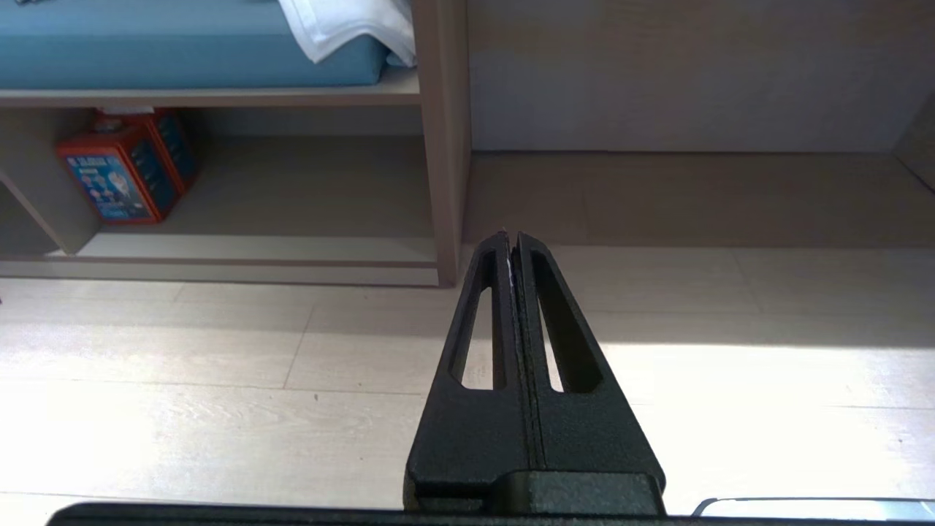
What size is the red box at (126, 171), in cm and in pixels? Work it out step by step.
Physical size ≈ 16.7 cm
Edges: (85, 195), (157, 155)
Size in pixels = √((157 - 85)² + (195 - 155)²) = 82 px
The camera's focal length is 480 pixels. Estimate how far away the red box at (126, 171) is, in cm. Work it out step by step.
Distance from the camera = focal length · physical size / size in pixels = 480 · 16.7 / 82 = 97.8 cm
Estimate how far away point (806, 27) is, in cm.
108.1
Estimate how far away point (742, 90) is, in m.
1.19
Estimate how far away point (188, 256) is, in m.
0.98
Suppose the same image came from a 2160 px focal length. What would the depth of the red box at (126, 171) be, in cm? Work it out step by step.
Distance from the camera = focal length · physical size / size in pixels = 2160 · 16.7 / 82 = 439.9 cm
